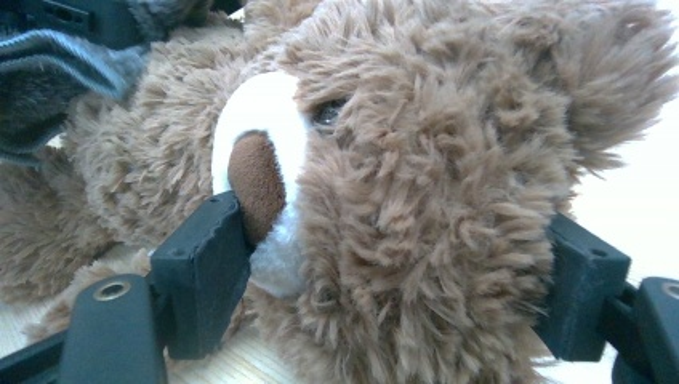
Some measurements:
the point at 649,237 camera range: 14.7 cm
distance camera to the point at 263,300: 9.0 cm
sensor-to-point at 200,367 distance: 15.7 cm
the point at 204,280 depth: 6.9 cm
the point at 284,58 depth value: 8.5 cm
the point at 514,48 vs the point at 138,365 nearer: the point at 138,365
